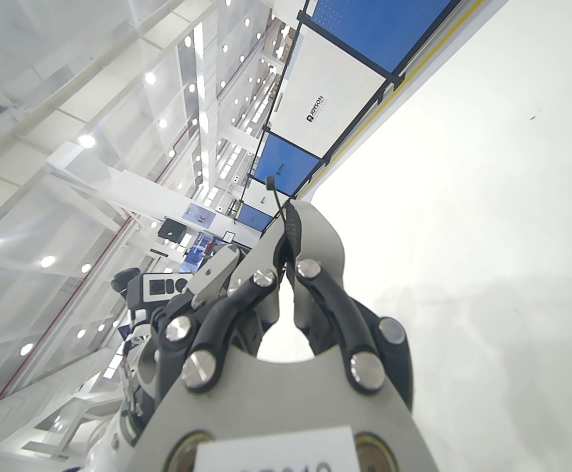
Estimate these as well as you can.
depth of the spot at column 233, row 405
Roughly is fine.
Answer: 6 cm
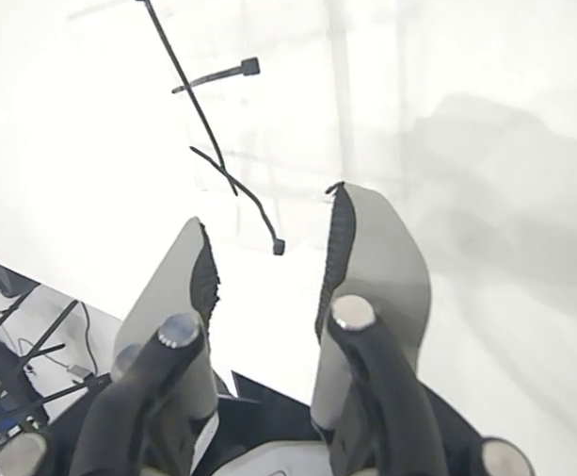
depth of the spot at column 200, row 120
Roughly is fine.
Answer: 21 cm
